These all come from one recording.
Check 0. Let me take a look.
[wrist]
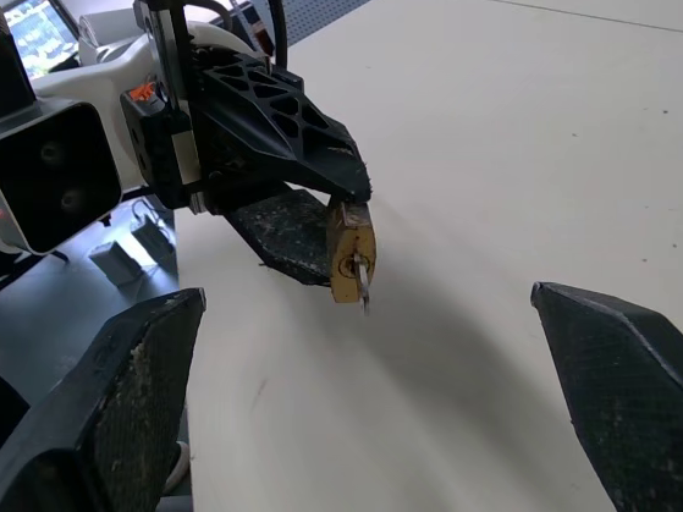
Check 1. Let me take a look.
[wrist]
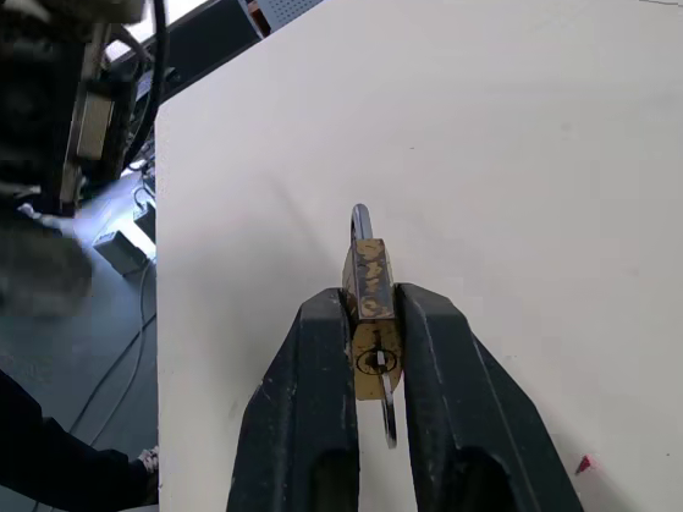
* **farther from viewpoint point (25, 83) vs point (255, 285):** point (255, 285)
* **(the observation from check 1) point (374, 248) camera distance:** 0.10 m
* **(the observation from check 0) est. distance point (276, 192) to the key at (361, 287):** 0.06 m
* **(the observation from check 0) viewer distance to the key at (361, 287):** 0.13 m
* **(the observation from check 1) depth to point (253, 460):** 0.06 m
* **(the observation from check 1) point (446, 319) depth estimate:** 0.08 m
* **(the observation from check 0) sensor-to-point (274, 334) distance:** 0.27 m
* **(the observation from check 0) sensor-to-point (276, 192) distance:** 0.17 m
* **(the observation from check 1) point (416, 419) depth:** 0.07 m
